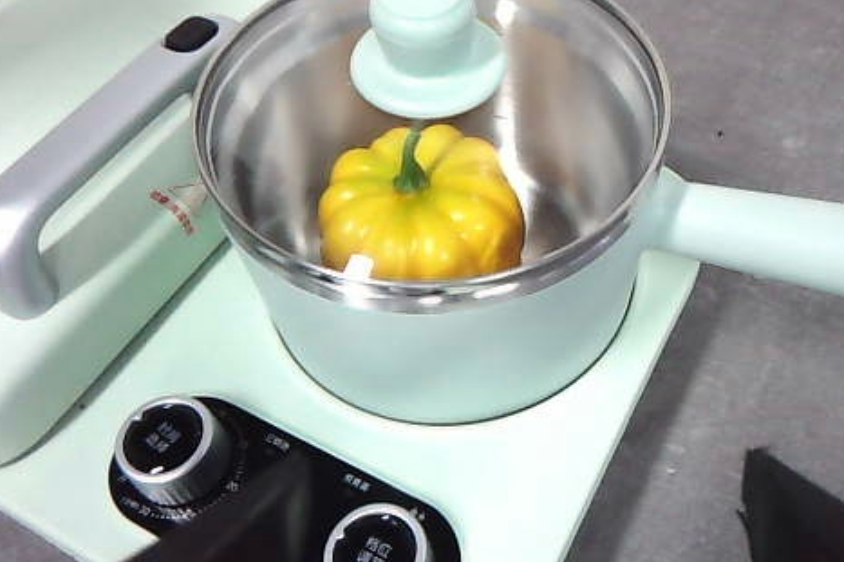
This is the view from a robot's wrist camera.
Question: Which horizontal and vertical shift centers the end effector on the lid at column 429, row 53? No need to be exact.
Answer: left: 3 centimeters, up: 5 centimeters

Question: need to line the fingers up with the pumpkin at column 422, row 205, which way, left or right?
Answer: left

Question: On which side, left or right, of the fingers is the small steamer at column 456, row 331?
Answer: left

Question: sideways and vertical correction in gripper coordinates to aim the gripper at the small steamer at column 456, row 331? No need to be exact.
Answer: left: 2 centimeters, down: 3 centimeters

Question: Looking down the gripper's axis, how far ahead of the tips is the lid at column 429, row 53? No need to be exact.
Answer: ~15 centimeters

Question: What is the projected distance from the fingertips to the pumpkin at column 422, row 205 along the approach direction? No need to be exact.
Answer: ~19 centimeters

